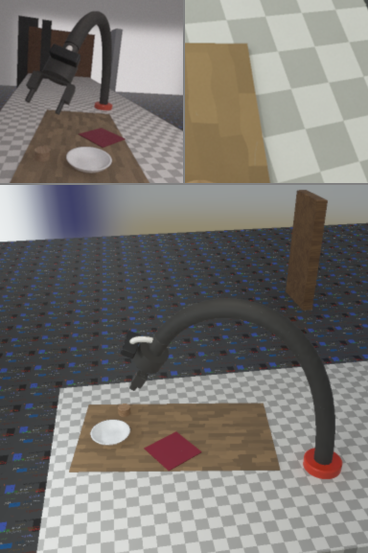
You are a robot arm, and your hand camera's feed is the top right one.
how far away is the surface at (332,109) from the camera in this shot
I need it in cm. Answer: Maybe 27.5 cm.
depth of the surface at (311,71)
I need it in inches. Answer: The surface at (311,71) sits about 11.2 in away.
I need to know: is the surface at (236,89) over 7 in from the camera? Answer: Yes.
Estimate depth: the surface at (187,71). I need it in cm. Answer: About 25.3 cm from the camera.
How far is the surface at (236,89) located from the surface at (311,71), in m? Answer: That's roughly 0.056 m.
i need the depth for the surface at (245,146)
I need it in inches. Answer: It's 9.6 in away.
